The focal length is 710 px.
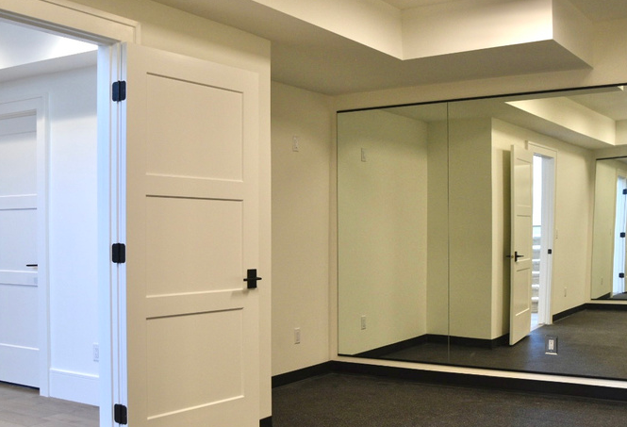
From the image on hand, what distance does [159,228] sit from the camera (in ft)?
11.3

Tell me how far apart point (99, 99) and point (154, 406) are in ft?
4.94

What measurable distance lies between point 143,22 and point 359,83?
2343 mm

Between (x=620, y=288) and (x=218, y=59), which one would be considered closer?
(x=218, y=59)

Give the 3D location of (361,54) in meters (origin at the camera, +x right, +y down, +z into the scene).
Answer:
(0.31, -1.02, 4.62)

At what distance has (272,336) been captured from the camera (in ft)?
17.3

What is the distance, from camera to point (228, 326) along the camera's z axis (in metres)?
3.79

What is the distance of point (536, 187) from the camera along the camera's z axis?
211 inches

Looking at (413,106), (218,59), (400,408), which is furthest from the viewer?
(413,106)

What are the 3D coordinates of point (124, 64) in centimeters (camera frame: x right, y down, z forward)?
(-88, -69, 333)

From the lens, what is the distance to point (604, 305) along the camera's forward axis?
16.3ft

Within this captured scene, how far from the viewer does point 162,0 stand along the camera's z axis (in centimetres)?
356

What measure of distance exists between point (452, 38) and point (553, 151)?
125 centimetres

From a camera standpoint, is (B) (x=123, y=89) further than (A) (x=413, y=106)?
No

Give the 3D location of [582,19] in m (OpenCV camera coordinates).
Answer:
(1.77, -1.28, 4.80)

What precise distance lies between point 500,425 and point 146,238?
96.7 inches

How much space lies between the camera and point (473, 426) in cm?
429

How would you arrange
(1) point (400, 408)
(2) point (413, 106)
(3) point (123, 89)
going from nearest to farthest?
1. (3) point (123, 89)
2. (1) point (400, 408)
3. (2) point (413, 106)

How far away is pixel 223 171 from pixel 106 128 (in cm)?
68

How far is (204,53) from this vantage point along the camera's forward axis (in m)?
3.88

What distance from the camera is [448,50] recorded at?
15.2ft

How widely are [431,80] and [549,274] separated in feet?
5.60

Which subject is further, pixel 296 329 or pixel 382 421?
pixel 296 329
